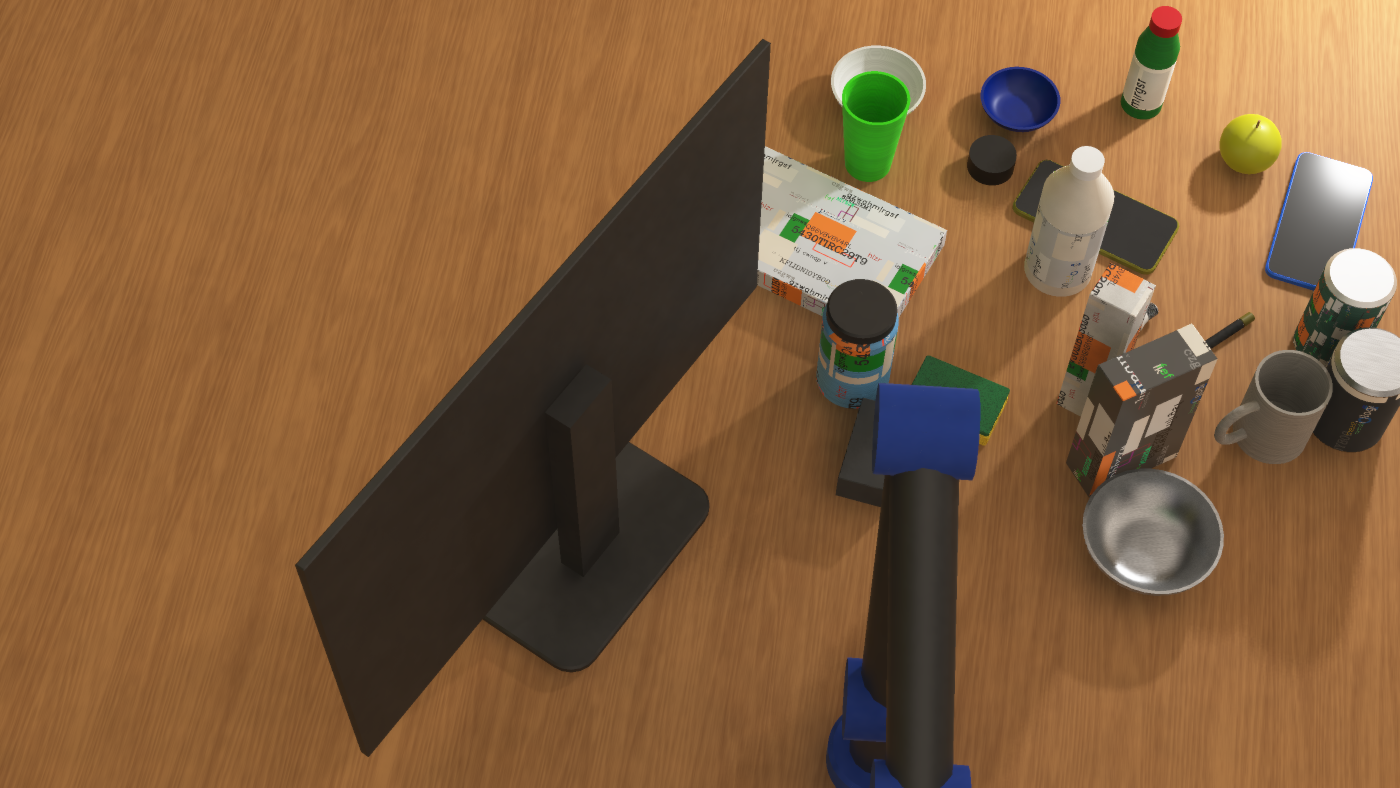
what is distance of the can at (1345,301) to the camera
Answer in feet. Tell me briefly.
Close to 6 feet.
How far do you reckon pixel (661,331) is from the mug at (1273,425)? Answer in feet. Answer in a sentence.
I get 2 feet.
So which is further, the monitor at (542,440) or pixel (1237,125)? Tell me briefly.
Farther: pixel (1237,125)
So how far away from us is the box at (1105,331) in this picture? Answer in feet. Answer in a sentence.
It's about 6 feet away.
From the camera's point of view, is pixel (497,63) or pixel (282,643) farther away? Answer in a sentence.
Pixel (497,63) is the more distant one.
